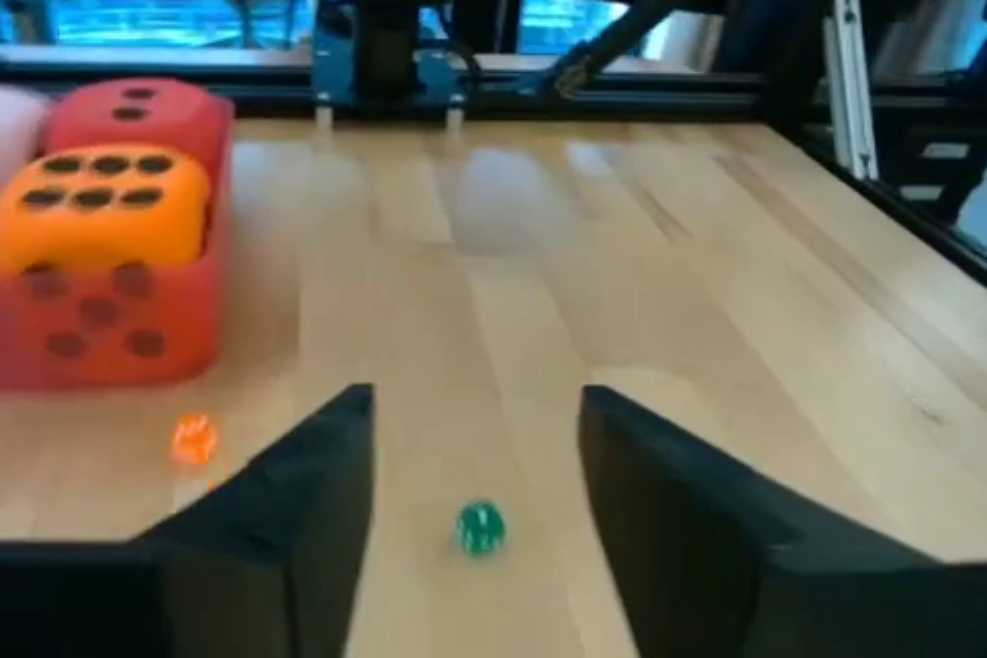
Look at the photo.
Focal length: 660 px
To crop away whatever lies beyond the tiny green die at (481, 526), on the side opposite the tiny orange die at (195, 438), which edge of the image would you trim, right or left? right
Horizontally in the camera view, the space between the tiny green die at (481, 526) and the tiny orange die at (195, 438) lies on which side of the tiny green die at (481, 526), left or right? left
